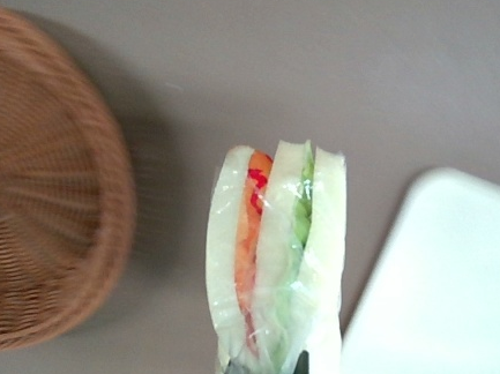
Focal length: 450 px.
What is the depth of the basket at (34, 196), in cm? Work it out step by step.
Actual size ≈ 25.4 cm
Edge pixels: (34, 27), (34, 343)
Size in pixels = 343 − 27 = 316 px
Depth = focal length × actual size / size in pixels = 450 × 25.4 / 316 = 36.2 cm
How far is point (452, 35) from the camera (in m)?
0.367
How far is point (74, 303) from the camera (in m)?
0.378
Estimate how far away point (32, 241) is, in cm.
39.9
